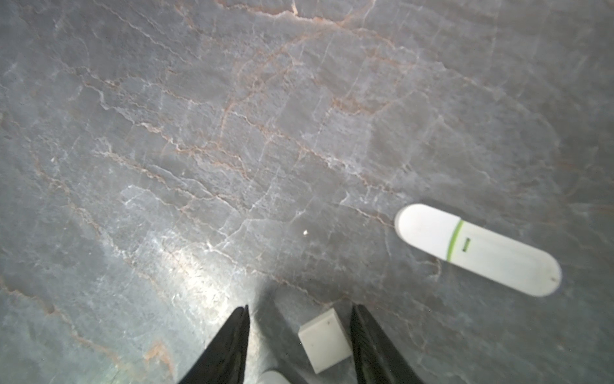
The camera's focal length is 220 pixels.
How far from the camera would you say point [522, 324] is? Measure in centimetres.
9.1 centimetres

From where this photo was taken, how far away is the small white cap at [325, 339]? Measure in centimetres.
9.3 centimetres

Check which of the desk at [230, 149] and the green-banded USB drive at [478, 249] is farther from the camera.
the desk

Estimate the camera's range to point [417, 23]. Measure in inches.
4.2 inches

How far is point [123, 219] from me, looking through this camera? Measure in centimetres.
11.5 centimetres

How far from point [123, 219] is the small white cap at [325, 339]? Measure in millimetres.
118 millimetres

